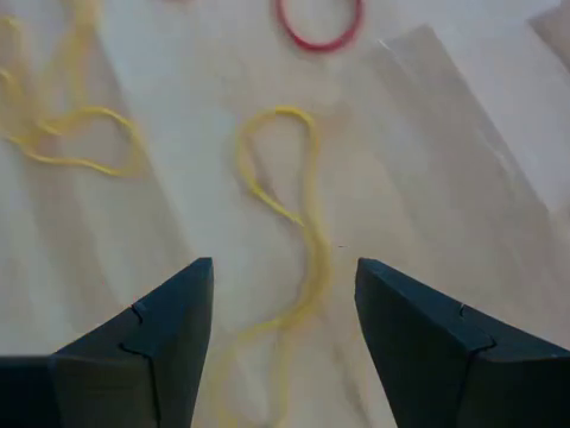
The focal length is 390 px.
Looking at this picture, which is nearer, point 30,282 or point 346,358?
point 346,358

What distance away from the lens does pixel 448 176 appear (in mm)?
156

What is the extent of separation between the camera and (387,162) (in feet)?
0.527

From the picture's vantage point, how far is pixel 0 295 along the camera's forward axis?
0.613 ft

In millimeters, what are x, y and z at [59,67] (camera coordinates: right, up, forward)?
(-119, 77, 194)

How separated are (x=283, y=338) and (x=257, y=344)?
12mm

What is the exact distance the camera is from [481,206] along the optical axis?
0.153 meters

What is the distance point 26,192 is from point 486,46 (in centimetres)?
22.3

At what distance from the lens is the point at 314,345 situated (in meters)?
0.159

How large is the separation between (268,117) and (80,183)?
0.100 m

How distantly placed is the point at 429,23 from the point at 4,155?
21.7 cm

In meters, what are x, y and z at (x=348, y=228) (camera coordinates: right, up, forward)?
(0.026, -0.006, 0.161)

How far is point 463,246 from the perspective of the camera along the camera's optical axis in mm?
153

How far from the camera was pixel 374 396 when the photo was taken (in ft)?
0.501

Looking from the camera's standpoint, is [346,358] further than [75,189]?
No

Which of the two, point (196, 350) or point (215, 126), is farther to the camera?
point (215, 126)

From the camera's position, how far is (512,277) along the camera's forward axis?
0.488 ft
